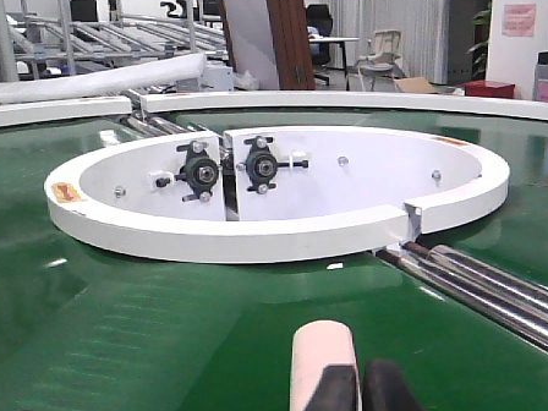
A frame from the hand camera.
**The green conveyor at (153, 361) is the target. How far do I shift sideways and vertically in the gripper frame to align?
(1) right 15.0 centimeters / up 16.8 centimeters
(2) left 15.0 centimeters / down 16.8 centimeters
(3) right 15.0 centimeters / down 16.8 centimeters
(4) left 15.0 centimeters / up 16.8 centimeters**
(2)

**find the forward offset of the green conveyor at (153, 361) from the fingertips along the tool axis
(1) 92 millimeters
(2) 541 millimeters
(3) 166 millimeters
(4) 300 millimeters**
(4)

